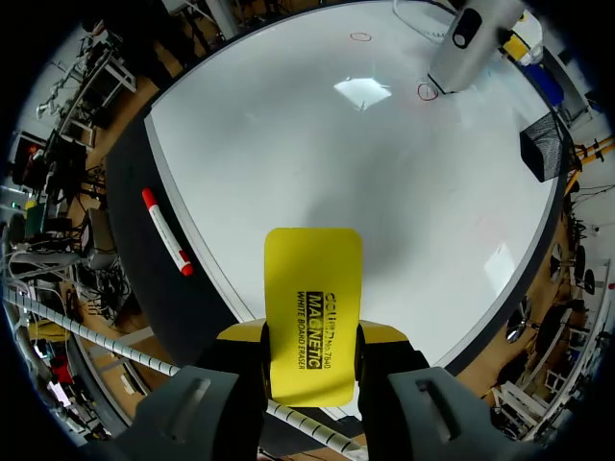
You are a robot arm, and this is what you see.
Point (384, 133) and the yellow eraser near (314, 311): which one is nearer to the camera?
the yellow eraser near (314, 311)

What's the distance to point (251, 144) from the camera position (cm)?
around 19.9 cm

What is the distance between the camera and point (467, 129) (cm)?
around 18.0 cm

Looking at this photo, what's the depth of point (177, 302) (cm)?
around 19.8 cm

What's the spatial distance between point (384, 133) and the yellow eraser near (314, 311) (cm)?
around 19.1 cm

